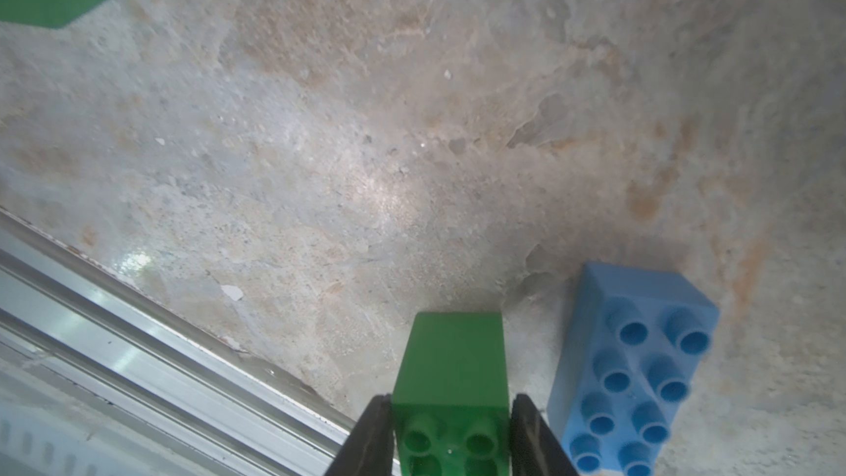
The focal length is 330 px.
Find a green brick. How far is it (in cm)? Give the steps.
Location: (451, 388)
Opposite edges: (392, 404), (509, 404)
Span in pixels = 509 − 392 = 117 px
True span ≈ 3.0 cm
Distance = focal length × true span / span in pixels = 330 × 3.0 / 117 = 8.5 cm
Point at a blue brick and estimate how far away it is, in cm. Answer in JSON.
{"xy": [644, 320], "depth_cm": 9.1}
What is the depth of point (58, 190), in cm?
12.0
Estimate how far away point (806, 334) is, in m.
0.110
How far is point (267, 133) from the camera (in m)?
0.106
